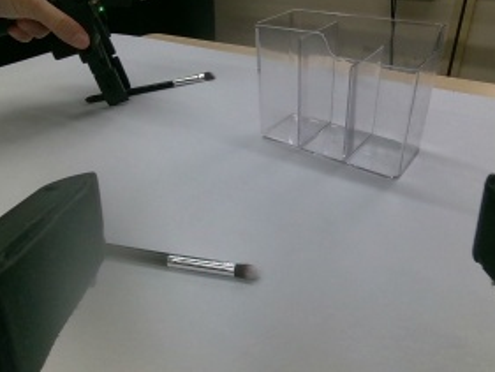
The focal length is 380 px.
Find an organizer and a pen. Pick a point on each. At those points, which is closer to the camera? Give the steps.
Organizer: at (347, 66), depth ≈ 26.3 cm
Pen: at (231, 270), depth ≈ 21.5 cm
Comparison: 21.5 < 26.3
Closer to the camera: pen
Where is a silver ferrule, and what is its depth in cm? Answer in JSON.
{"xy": [199, 265], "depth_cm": 22.1}
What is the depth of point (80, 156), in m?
0.338
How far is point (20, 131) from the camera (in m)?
0.386
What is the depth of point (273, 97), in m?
0.318
